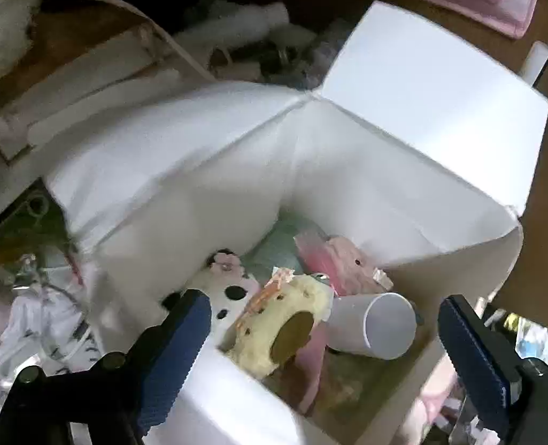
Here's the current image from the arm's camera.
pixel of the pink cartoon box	no pink cartoon box in view
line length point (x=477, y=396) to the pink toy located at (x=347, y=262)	17.0 centimeters
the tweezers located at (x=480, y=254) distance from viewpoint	not found
